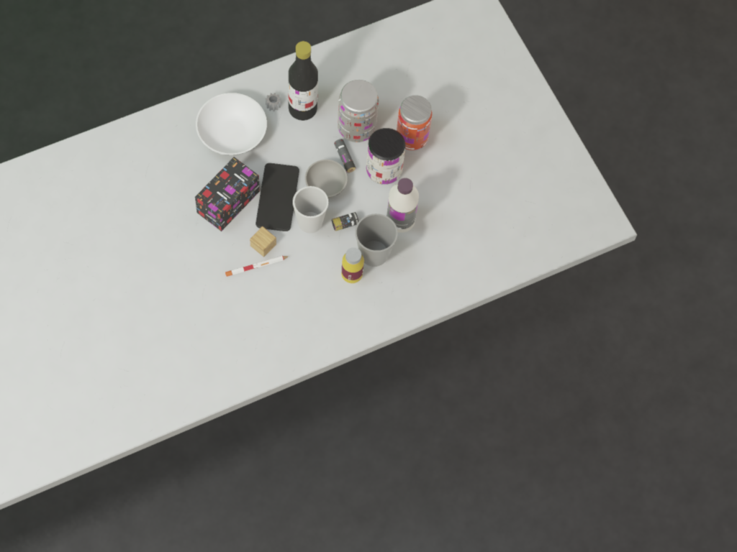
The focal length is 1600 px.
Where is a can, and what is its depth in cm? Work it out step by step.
Pixel: (385, 156)
Opposite edges: (367, 154), (403, 157)
Span in the image = sqrt((403 - 367)**2 + (157 - 154)**2) = 36 px
Physical span ~ 7.2 cm
Distance from the camera = focal length * physical span / span in the image = 1600 * 7.2 / 36 = 320.0 cm
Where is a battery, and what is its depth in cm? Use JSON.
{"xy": [345, 221], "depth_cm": 318.4}
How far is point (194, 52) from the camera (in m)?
4.22
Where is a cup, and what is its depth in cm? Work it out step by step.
Pixel: (310, 208)
Opposite edges: (307, 187), (317, 230)
Span in the image = sqrt((317 - 307)**2 + (230 - 187)**2) = 44 px
Physical span ~ 8.8 cm
Distance from the camera = focal length * physical span / span in the image = 1600 * 8.8 / 44 = 320.0 cm
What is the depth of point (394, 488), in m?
3.75
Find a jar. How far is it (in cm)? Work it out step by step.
Pixel: (358, 111)
Opposite edges: (338, 110), (377, 112)
Span in the image = sqrt((377 - 338)**2 + (112 - 110)**2) = 39 px
Physical span ~ 7.7 cm
Distance from the camera = focal length * physical span / span in the image = 1600 * 7.7 / 39 = 315.9 cm
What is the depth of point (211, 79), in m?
4.19
